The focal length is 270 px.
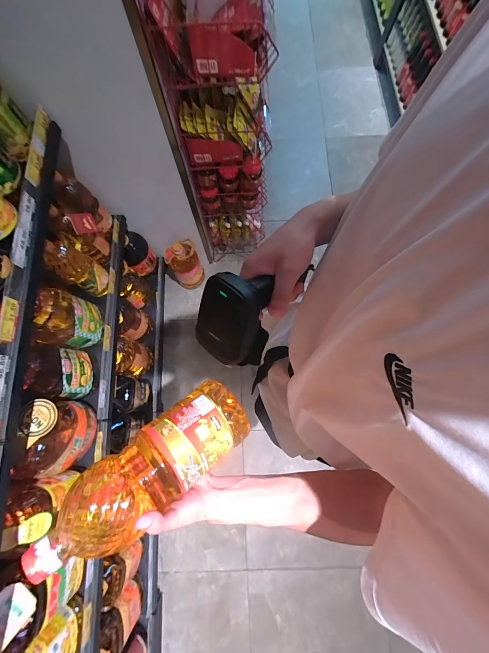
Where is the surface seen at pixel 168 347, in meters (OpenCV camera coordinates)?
(-0.395, 0.112, 1.419)

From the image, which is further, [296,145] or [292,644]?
[296,145]

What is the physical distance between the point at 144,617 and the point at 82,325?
1139 millimetres

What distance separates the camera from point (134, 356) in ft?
3.776

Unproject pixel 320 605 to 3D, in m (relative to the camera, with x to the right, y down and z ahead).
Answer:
(0.331, 1.215, 1.187)

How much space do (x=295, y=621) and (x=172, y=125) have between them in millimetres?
1949

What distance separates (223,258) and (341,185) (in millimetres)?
851

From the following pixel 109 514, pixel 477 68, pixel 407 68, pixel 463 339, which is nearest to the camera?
pixel 463 339

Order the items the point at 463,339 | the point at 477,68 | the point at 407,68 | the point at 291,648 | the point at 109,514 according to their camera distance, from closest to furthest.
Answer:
1. the point at 463,339
2. the point at 477,68
3. the point at 109,514
4. the point at 291,648
5. the point at 407,68

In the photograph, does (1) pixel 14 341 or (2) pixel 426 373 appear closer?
(2) pixel 426 373

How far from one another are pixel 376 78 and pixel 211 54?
5.275 feet

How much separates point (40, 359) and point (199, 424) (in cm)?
60.4

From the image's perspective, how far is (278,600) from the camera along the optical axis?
1186 millimetres

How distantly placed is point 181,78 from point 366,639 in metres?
2.066

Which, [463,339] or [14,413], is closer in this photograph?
[463,339]

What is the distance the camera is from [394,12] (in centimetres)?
146.2

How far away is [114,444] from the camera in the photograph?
40.73 inches

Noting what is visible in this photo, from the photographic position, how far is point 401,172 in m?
0.224

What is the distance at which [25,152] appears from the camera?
0.655 meters

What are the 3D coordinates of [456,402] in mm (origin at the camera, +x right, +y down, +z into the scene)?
(121, 43, 156)

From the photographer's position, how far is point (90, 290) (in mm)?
954

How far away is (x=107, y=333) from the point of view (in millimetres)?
967

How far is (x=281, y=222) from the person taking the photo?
5.333 feet
